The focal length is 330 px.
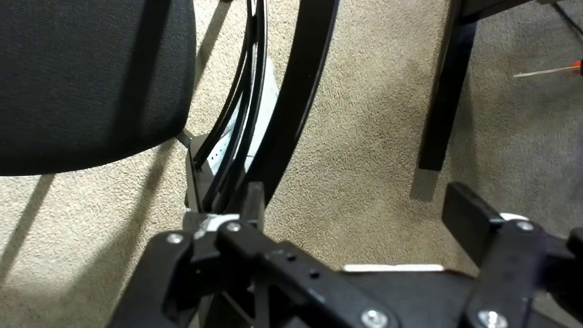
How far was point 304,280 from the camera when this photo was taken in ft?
0.273

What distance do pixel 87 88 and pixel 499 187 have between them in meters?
1.273

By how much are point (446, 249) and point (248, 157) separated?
3.836 ft

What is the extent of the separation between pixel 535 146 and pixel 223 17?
114.4 centimetres

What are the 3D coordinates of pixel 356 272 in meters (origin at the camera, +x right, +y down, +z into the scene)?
(0.018, 0.031, 0.096)

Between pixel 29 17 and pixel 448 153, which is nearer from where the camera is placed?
pixel 29 17

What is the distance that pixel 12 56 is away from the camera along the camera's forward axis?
48.7 cm

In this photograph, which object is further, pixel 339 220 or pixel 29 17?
pixel 339 220

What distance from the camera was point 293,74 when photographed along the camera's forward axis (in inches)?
7.49

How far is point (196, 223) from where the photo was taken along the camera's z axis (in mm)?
219

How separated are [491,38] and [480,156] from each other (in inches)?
15.35

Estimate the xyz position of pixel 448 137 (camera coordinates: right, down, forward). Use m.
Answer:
(0.496, -0.087, 1.072)

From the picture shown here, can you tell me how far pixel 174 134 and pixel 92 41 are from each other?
0.605 ft

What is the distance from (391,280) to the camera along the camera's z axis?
0.300 feet

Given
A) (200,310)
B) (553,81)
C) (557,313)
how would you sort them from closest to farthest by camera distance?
(200,310), (553,81), (557,313)

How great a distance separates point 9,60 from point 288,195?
30.09 inches

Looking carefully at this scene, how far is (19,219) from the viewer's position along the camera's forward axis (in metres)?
0.979

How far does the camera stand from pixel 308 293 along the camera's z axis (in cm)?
7.9

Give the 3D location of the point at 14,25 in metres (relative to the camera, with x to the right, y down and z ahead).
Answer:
(-0.402, -0.201, 0.482)

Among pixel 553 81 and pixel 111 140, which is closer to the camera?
pixel 111 140

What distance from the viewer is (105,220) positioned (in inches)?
40.12

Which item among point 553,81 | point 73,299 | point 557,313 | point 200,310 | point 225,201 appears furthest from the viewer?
point 557,313

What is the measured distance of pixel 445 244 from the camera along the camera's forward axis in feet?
3.955
